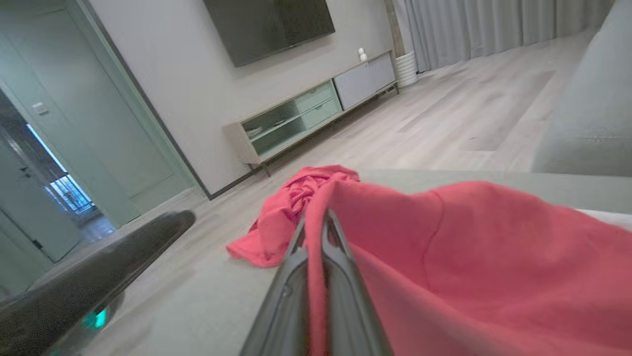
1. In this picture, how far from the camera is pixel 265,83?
The distance between the lens and pixel 265,83 is 227.8 centimetres.
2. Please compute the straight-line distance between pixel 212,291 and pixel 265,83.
The straight-line distance between pixel 212,291 and pixel 265,83 is 229.8 centimetres.
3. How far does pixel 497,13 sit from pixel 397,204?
Pixel 397,204 and pixel 497,13 are 383.2 centimetres apart.
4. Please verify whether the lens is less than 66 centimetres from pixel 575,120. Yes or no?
yes
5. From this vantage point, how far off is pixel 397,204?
Pixel 397,204 sits 15.0 centimetres from the camera.
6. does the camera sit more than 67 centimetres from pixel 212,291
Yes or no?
no
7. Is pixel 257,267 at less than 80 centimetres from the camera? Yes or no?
yes
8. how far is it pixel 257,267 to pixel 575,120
Measured point to point, pixel 257,267 and pixel 575,120 are 59.0 centimetres apart.
